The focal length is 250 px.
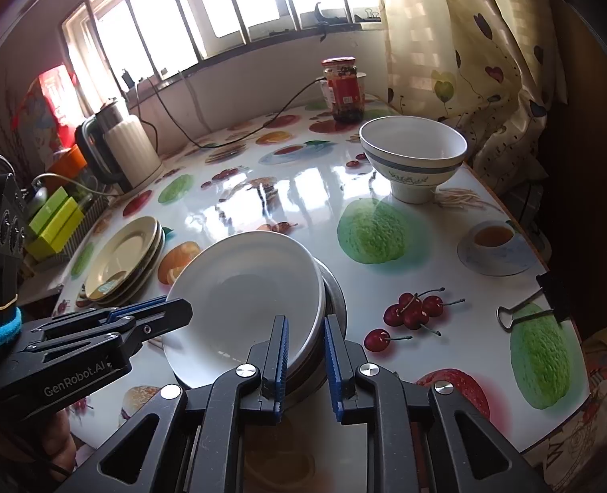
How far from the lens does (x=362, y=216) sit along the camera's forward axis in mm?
250

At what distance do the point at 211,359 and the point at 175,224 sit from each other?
25.7 centimetres

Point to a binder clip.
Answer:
[537,302]

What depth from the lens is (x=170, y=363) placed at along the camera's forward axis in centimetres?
12.1

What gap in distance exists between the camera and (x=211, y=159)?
47.7 centimetres

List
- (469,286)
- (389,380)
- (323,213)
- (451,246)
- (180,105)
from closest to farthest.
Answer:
(389,380)
(469,286)
(451,246)
(323,213)
(180,105)

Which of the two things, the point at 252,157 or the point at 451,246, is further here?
the point at 252,157

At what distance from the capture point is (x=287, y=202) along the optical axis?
0.972ft

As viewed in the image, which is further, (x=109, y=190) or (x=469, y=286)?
(x=109, y=190)

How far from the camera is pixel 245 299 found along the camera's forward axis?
165mm

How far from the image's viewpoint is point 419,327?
0.16m

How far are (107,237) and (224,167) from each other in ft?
0.94

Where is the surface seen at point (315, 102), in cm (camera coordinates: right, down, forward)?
(3.4, -40.5, 60.5)

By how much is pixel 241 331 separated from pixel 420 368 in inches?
4.95

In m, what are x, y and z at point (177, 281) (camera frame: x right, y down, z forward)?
(-0.092, 0.025, 0.161)

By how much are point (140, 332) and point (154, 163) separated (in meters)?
0.55

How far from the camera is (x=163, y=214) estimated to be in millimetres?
365

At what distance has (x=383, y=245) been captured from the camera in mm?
219
